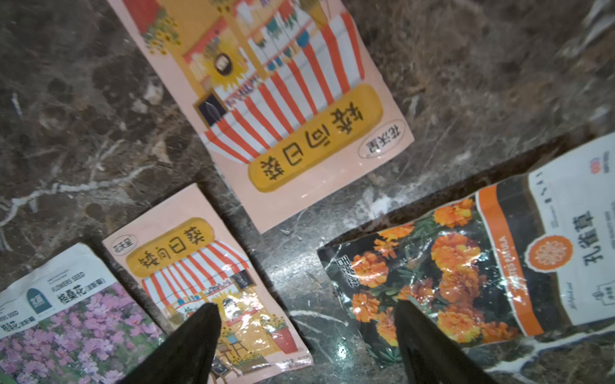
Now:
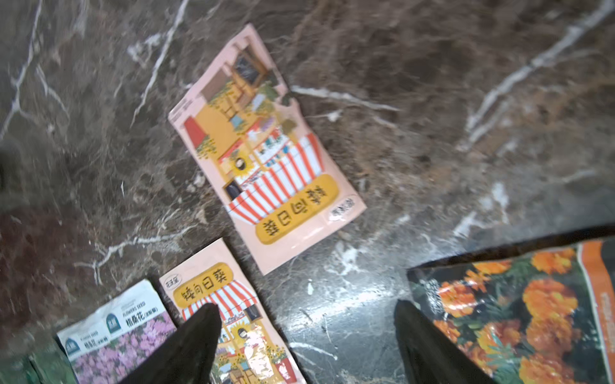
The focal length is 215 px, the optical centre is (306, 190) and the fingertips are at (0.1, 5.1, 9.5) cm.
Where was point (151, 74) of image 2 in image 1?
out of view
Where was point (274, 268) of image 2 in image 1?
[275, 224]
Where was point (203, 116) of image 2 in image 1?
out of view
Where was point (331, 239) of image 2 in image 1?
[358, 185]
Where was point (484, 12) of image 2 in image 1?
out of view
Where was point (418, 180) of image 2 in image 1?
[494, 101]
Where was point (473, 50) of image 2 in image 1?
out of view
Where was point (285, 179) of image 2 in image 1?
[298, 92]
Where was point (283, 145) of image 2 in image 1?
[300, 31]
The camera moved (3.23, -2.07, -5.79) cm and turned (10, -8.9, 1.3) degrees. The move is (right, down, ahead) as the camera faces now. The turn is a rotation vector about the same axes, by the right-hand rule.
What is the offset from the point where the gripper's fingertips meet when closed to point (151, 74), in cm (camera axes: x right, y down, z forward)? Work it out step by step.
In image 1: out of view, so can't triangulate
Depth ≈ 21.2 cm
Right of the camera ≈ -15.3 cm
Down from the camera ≈ -10.8 cm
Offset = (right, down, depth) - fingertips = (-15.3, -10.8, 21.2) - (0.1, 5.1, 9.5) = (-15.4, -15.9, 11.7) cm
Between the fingers? no
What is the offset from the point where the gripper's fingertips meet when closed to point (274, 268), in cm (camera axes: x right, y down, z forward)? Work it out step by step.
In image 1: (275, 224)
Lens distortion: small
Corrected for the turn = (275, 224) rotated by (-10, 8.9, -1.3) degrees = (309, 264)
Parallax in x = 309 - 274 = 35 px
Pixels from centre = 309 - 306 = 3 px
Depth = (focal length · move right - pixels from centre · move ahead) / parallax = (215 · 3.23 - 3 · (-5.79)) / 35 = (694.45 - (-17.37)) / 35 = 711.82 / 35 = 20.3 cm
Right of the camera ≈ -3.0 cm
Down from the camera ≈ 6.8 cm
Offset = (right, down, depth) - fingertips = (-3.0, 6.8, 20.3) - (0.1, 5.1, 9.5) = (-3.1, 1.7, 10.8) cm
Between the fingers? no
